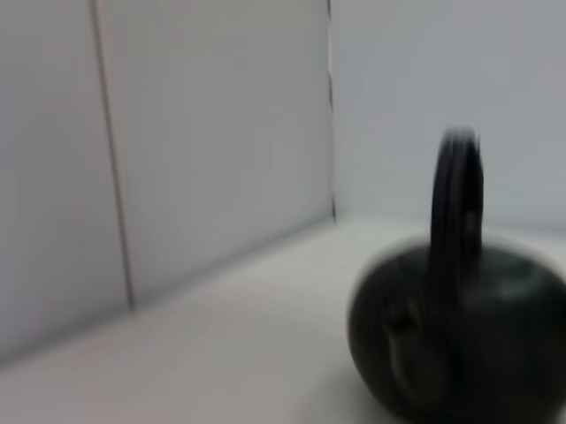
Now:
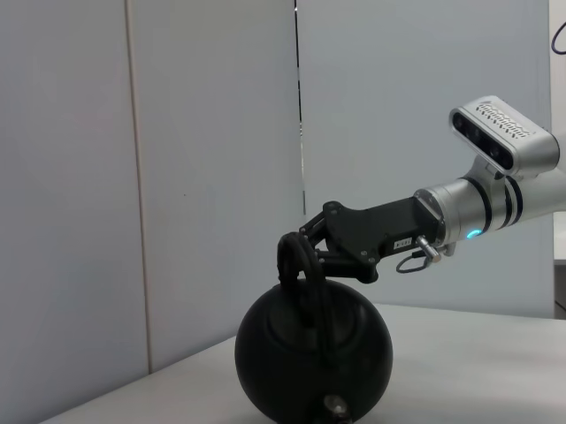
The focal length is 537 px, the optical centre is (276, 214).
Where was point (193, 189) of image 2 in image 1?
[183, 68]
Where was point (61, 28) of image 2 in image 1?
out of view
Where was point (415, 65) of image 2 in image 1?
out of view
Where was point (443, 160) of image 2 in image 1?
[518, 35]
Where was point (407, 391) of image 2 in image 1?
hidden
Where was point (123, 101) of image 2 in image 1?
out of view
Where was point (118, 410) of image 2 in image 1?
[76, 359]
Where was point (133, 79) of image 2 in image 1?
out of view
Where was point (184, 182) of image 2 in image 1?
[170, 57]
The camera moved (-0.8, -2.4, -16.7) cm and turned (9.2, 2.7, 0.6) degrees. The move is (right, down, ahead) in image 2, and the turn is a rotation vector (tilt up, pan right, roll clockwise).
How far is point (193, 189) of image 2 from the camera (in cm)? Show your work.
Match in image 1: (183, 68)
Lens distortion: small
Without the rotation = (183, 68) rotated by (-9.2, -2.7, -0.6) degrees = (159, 158)
Shift in x = 159 - 193 = -34 px
Pixels from centre = 159 - 276 = -117 px
Depth = (focal length * move right - pixels from centre * move ahead) / shift = (537 * (-0.8) - (-117) * (-16.7)) / (-34) = (-429.6 - 1953.9) / (-34) = -2383.5 / (-34) = 70.1 cm
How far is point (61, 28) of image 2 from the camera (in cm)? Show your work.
Match in image 1: out of view, so can't triangulate
Depth by eye ~ 54.6 cm
